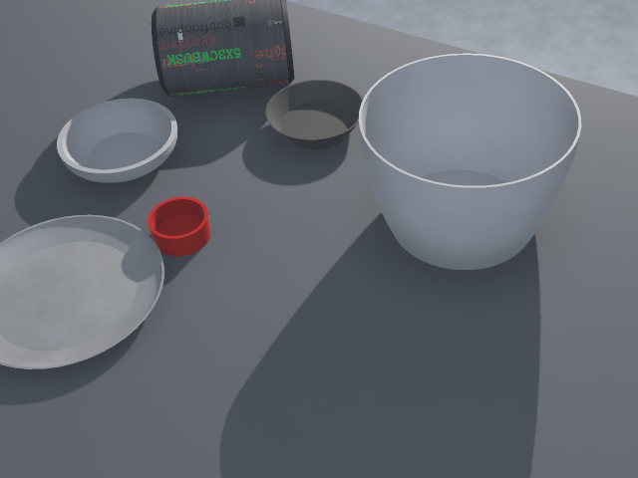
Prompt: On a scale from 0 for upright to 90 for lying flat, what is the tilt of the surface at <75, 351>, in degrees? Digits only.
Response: 76

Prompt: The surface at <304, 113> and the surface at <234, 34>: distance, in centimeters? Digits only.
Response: 8.3

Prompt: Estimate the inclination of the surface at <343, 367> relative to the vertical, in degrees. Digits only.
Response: 90

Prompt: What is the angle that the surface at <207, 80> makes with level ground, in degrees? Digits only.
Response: 77

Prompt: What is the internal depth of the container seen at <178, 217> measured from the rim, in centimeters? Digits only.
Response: 1.4

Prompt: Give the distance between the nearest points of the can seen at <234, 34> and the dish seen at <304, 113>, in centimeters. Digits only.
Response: 0.7

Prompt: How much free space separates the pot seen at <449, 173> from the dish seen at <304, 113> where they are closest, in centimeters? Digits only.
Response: 5.3

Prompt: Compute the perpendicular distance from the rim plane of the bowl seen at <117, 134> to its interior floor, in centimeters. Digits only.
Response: 2.1

